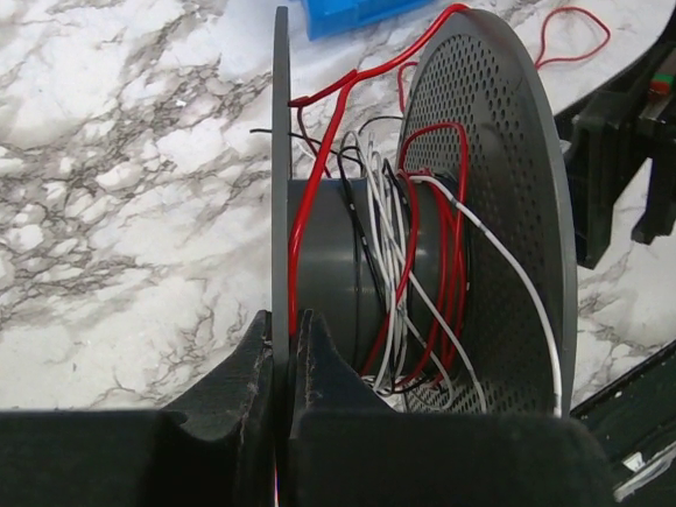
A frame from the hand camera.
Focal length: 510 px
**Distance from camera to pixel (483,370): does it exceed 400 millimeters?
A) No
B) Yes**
A) No

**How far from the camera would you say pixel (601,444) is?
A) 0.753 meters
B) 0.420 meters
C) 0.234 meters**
B) 0.420 meters

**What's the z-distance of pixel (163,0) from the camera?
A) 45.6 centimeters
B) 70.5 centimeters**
A) 45.6 centimeters

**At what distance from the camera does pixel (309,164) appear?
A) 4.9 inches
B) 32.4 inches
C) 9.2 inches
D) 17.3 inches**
D) 17.3 inches

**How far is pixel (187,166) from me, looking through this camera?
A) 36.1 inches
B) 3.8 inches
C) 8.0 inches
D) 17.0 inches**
D) 17.0 inches

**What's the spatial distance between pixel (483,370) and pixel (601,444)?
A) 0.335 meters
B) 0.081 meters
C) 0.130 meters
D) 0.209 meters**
A) 0.335 meters

